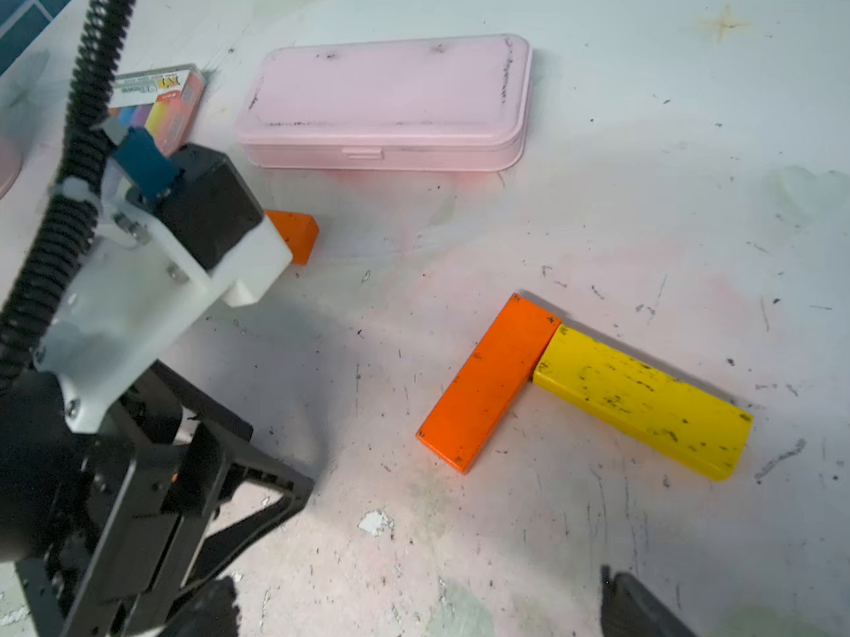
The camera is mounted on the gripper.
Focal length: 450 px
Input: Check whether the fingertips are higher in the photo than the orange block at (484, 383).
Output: No.
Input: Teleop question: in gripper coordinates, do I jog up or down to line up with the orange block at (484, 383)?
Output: It's down.
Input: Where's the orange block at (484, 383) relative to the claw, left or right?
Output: I'm going with right.
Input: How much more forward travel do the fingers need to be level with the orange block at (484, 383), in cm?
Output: That'd be 13.0 cm.
